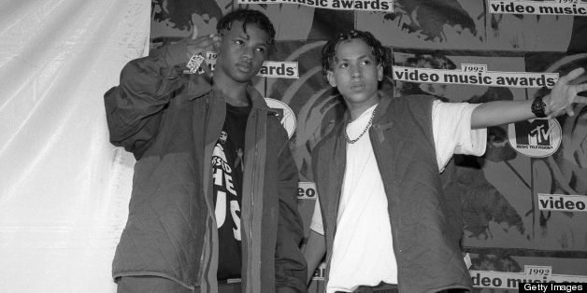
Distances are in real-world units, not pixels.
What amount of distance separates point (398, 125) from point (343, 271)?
531 millimetres

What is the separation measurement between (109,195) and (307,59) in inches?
44.8

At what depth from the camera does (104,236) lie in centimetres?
241

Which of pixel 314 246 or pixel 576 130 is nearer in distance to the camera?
pixel 314 246

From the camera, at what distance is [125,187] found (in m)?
2.47

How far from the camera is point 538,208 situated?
268 centimetres

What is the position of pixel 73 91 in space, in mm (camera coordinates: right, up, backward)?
(-977, 243, -2482)

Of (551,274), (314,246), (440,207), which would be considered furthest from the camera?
(551,274)

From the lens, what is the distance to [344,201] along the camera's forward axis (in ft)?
6.44

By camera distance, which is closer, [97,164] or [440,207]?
[440,207]

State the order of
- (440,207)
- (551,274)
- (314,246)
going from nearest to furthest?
(440,207)
(314,246)
(551,274)

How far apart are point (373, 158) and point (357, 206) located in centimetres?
19

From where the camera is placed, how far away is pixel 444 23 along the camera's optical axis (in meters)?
2.87

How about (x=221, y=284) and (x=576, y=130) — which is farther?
(x=576, y=130)

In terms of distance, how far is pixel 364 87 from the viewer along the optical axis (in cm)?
209

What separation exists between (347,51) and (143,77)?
0.83 m

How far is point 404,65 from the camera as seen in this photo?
2809 millimetres

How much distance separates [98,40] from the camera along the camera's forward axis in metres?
2.55

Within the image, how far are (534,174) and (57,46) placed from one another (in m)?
2.31

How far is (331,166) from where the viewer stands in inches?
81.5

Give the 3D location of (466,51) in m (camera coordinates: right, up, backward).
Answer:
(0.88, 0.48, -2.84)

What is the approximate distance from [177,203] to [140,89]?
0.37 m

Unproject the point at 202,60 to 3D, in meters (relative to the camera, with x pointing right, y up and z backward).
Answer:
(-0.28, 0.27, -1.74)
